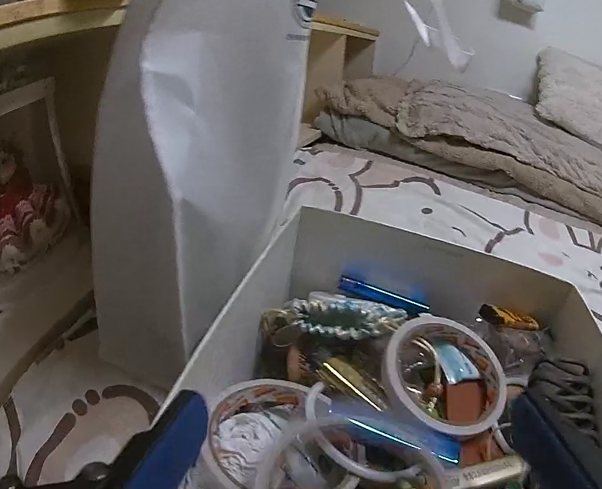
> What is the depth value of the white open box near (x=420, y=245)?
29.8 centimeters
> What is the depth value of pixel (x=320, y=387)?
20.7 centimeters
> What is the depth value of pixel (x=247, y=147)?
24.3 centimeters
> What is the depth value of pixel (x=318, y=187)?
62.2 centimeters
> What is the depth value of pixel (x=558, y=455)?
6.1 centimeters
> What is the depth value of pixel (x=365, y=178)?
68.0 centimeters
